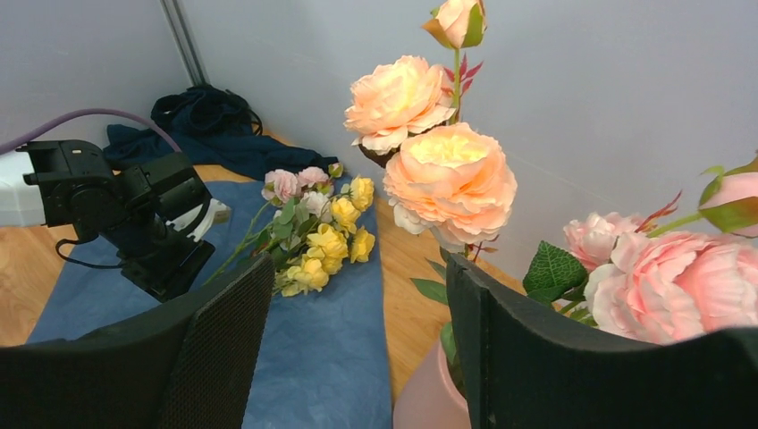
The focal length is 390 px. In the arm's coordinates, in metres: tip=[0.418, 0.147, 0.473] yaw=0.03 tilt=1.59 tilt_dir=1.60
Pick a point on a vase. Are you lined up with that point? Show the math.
Vase: pixel (430, 406)
Where the gripper would land if lowered vertically: below the image
Gap right in the image ≈ 0.068 m
Gap up in the image ≈ 0.009 m
Image right, in the arm's axes = (cos(yaw), sin(yaw)) = (cos(0.03), sin(0.03)) = (1.000, 0.030)
Image up, in the arm's axes = (-sin(yaw), cos(yaw)) = (-0.030, 1.000)
Move = gap right × image right + gap up × image up = 0.068 × (1.000, 0.030) + 0.009 × (-0.030, 1.000) = (0.068, 0.011) m
Target = tip + move = (0.418, 0.147) + (0.068, 0.011) = (0.486, 0.158) m
Length of the move = √(0.068² + 0.011²) = 0.069 m
Lined up (within 0.02 m)? 0.069 ≥ 0.02, so no
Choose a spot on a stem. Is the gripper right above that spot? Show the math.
Stem: pixel (653, 234)
Where the gripper would land if lowered vertically: below the image
Gap right in the image ≈ 0.144 m
Gap up in the image ≈ 0.032 m
Image right, in the arm's axes = (cos(yaw), sin(yaw)) = (cos(0.03), sin(0.03)) = (1.000, 0.030)
Image up, in the arm's axes = (-sin(yaw), cos(yaw)) = (-0.030, 1.000)
Move = gap right × image right + gap up × image up = 0.144 × (1.000, 0.030) + 0.032 × (-0.030, 1.000) = (0.143, 0.036) m
Target = tip + move = (0.418, 0.147) + (0.143, 0.036) = (0.561, 0.183) m
Length of the move = √(0.143² + 0.036²) = 0.147 m
Lined up (within 0.02 m)? 0.147 ≥ 0.02, so no
